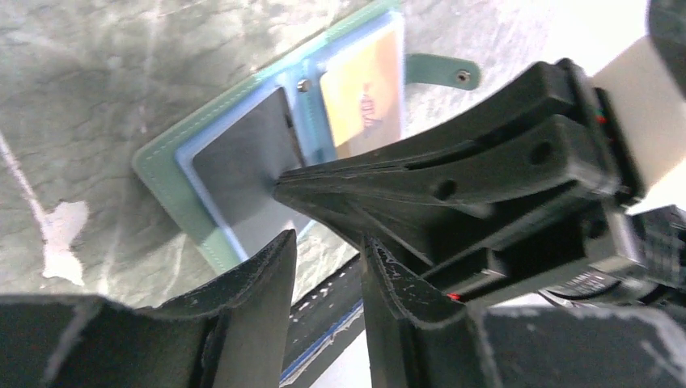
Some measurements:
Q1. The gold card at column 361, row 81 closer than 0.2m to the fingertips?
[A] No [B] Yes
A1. B

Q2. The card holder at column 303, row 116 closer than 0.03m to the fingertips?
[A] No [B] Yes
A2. A

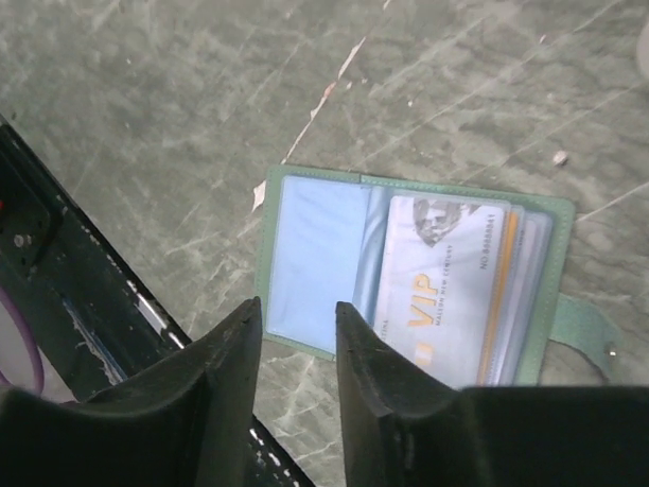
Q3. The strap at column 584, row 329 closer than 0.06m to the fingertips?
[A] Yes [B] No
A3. B

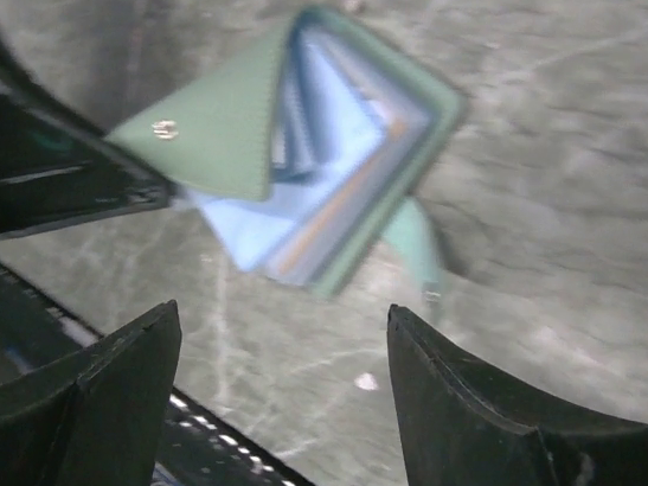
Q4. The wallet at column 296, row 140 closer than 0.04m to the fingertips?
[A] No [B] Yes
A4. A

